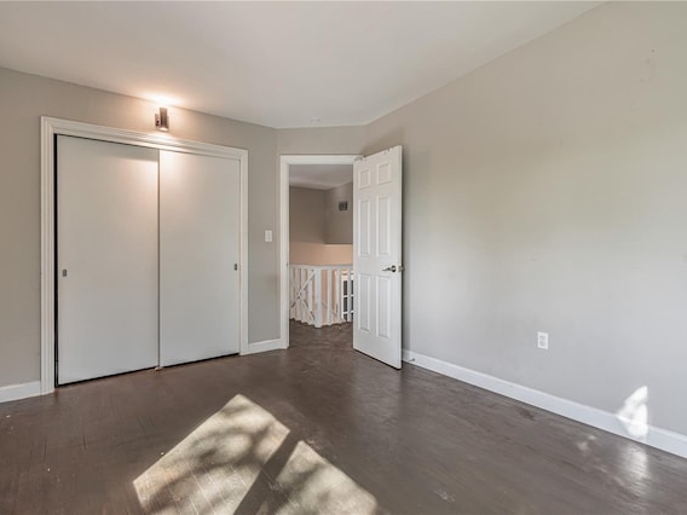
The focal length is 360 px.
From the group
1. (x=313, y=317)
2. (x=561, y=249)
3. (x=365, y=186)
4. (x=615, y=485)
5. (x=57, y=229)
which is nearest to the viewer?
(x=615, y=485)

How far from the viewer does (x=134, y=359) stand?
125 inches

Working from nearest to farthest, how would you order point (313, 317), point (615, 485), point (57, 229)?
point (615, 485)
point (57, 229)
point (313, 317)

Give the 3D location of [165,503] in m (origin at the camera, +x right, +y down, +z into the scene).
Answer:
(-0.76, 1.05, 1.52)

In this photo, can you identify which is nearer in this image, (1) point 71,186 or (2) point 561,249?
(2) point 561,249

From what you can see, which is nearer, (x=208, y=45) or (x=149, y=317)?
(x=208, y=45)

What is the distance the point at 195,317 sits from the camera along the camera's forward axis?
3.50m

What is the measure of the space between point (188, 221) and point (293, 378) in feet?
5.87

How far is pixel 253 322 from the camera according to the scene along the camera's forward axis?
3867 millimetres

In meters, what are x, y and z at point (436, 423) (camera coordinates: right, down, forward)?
(0.58, 1.05, 2.26)

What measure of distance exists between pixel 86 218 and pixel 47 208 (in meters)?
0.26

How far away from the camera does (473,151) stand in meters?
2.90

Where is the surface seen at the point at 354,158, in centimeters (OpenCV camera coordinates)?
(13, -110, 401)

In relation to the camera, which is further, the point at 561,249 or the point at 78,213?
the point at 78,213

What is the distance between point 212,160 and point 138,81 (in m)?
0.91

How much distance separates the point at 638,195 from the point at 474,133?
123cm

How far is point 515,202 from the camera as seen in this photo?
262cm

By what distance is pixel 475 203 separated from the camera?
9.46ft

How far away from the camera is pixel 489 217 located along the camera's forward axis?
9.16 feet

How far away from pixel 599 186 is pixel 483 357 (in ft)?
4.77

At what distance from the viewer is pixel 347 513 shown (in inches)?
57.6

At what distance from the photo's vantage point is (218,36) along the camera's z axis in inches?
90.1

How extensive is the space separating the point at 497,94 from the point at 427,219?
1.13m
